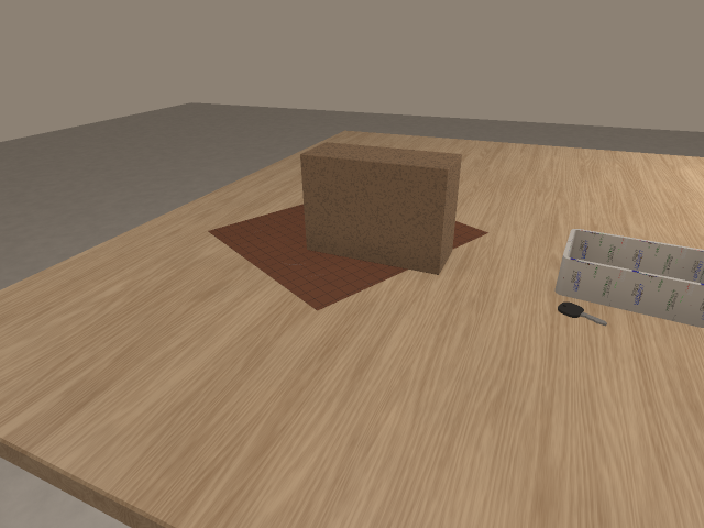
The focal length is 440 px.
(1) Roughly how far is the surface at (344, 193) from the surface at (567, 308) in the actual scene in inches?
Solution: 11.8 inches
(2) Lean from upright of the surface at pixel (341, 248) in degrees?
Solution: 0 degrees
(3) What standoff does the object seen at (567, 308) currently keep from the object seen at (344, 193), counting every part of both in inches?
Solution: 5.7 inches
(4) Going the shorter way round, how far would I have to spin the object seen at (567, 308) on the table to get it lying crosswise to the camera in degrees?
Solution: 49 degrees
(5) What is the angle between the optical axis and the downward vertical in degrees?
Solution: 62 degrees
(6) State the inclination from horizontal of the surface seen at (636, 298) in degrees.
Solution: 90 degrees
